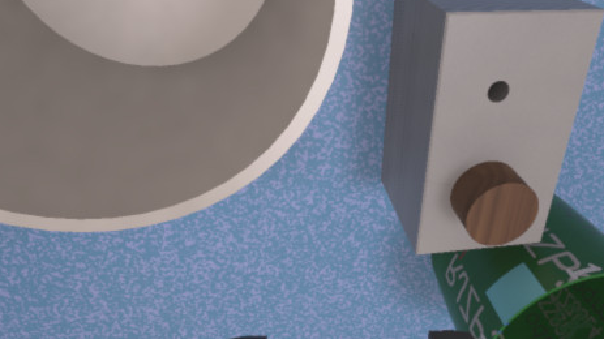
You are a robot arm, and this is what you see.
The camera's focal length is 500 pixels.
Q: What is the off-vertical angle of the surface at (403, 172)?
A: 0 deg
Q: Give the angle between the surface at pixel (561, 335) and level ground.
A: 87 deg
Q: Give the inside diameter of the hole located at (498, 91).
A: 0.6cm
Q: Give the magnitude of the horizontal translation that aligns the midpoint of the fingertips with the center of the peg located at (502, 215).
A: 4.5cm
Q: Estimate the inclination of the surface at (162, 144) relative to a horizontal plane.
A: 87 deg
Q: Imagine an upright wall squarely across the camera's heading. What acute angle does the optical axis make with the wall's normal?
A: 59 deg
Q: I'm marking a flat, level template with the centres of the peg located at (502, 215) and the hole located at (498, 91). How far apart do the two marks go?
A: 2.9cm
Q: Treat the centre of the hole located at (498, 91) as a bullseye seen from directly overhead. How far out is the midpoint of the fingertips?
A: 5.8cm
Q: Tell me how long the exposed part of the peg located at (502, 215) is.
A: 1.1cm
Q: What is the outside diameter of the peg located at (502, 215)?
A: 1.9cm
